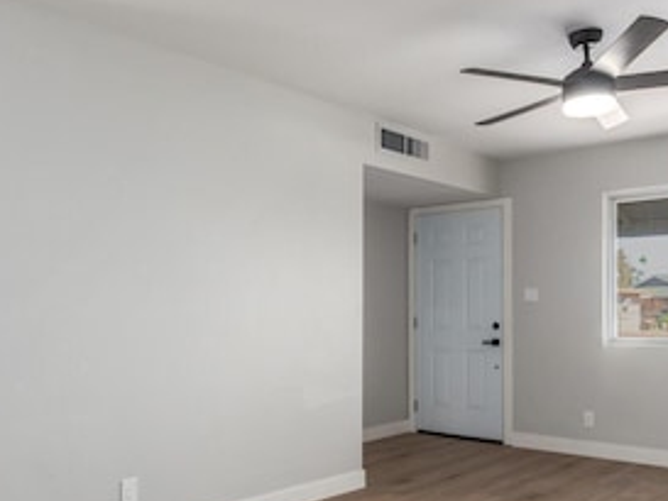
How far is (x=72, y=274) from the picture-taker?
3.41 m

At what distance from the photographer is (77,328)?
134 inches

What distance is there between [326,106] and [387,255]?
2.52 metres

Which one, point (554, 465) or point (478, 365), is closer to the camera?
point (554, 465)

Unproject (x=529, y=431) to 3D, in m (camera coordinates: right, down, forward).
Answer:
(1.70, 1.58, 6.20)

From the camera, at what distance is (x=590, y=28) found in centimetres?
349

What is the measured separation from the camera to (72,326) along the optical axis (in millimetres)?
3389

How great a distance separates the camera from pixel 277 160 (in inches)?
176

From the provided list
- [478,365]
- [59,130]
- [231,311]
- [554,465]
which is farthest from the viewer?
[478,365]

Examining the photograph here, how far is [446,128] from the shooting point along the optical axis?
17.9 ft

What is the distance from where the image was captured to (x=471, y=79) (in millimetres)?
4353

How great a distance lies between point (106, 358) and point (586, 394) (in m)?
4.03

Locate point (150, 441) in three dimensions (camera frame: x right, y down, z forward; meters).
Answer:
(-0.93, 0.98, 3.65)

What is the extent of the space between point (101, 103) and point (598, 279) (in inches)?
162

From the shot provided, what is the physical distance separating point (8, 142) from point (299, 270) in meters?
1.87

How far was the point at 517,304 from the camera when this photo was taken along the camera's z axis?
6388 millimetres

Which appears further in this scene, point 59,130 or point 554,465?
point 554,465

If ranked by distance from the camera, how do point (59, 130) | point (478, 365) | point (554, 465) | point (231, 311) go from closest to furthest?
point (59, 130), point (231, 311), point (554, 465), point (478, 365)

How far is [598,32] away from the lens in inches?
137

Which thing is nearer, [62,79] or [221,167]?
[62,79]

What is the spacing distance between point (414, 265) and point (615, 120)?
11.8 feet

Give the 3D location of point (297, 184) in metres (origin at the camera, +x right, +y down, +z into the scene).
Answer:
(-0.22, -0.39, 4.57)

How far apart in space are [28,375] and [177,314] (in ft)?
2.79
